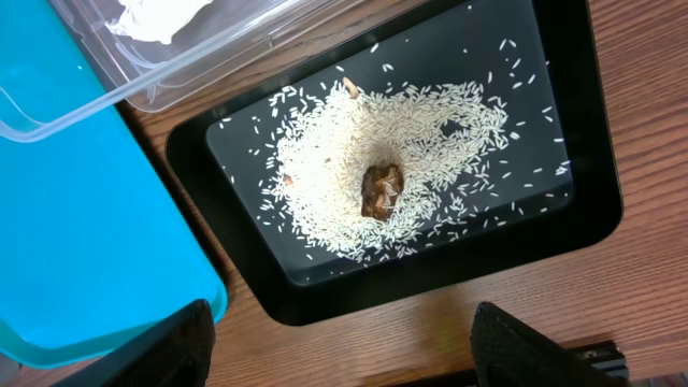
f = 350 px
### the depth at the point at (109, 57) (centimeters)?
About 25.3 centimeters

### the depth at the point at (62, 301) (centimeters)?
About 36.8 centimeters

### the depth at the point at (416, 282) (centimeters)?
About 28.3 centimeters

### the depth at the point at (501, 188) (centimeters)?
About 26.6 centimeters

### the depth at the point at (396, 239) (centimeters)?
About 29.3 centimeters

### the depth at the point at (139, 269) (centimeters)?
About 33.9 centimeters

